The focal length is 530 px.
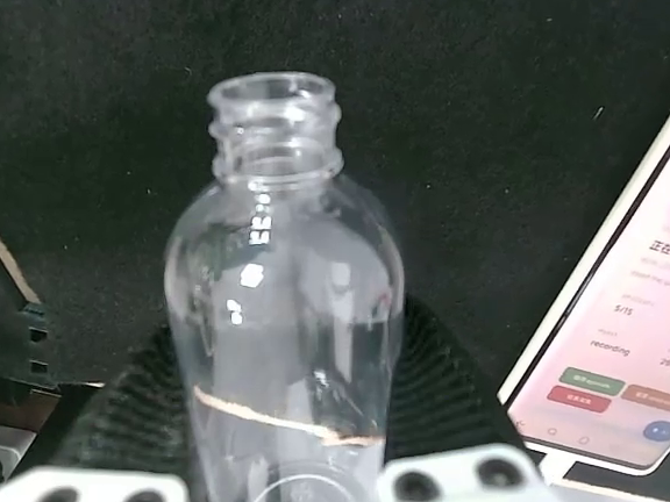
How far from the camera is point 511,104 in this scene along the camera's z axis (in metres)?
0.161

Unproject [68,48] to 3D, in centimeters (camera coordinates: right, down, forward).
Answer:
(-8.1, -6.1, 15.8)

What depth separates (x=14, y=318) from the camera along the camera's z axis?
21.4 centimetres

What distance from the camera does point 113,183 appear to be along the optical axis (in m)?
0.179

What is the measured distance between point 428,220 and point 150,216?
0.097 metres

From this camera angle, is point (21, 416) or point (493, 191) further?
point (21, 416)

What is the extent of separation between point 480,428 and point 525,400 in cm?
13.4

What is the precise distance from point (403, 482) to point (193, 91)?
13.0cm

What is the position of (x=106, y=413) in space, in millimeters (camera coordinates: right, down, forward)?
(-40, 28, 92)

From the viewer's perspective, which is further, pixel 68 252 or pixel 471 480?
pixel 68 252

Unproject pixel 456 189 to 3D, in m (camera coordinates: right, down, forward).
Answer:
(0.040, -0.020, 0.176)

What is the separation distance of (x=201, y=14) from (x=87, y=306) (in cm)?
12.1

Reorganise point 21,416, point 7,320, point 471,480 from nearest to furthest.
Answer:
point 471,480 → point 7,320 → point 21,416

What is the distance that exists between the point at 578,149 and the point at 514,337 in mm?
75

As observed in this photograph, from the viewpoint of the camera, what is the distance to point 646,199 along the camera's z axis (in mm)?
169

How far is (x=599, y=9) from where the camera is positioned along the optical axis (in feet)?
0.483

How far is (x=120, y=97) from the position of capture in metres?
0.164

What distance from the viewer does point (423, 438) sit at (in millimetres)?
89

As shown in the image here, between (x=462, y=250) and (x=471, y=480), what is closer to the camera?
(x=471, y=480)

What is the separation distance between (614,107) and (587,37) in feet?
0.076

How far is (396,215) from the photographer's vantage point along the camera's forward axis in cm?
18.1

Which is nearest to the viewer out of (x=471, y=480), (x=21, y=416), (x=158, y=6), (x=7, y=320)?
(x=471, y=480)

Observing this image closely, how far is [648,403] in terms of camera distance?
20.6 cm
